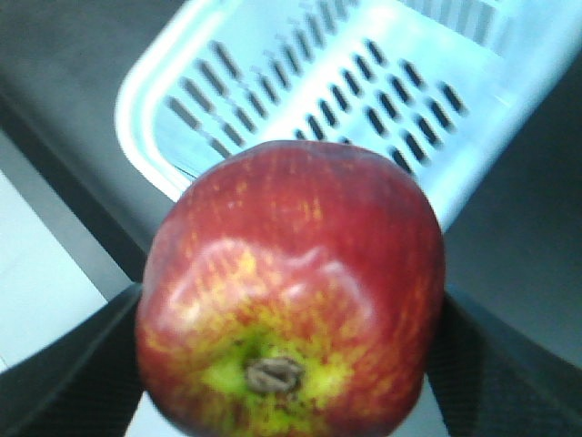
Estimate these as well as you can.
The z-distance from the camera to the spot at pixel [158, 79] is 0.277 metres.
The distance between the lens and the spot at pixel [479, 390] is 0.072 metres.
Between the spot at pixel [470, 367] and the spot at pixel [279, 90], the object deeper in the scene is the spot at pixel [279, 90].
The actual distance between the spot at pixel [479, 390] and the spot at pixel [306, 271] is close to 0.036 metres.
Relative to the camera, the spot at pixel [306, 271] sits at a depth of 0.091 metres.
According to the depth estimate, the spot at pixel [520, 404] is 0.067 metres from the camera.
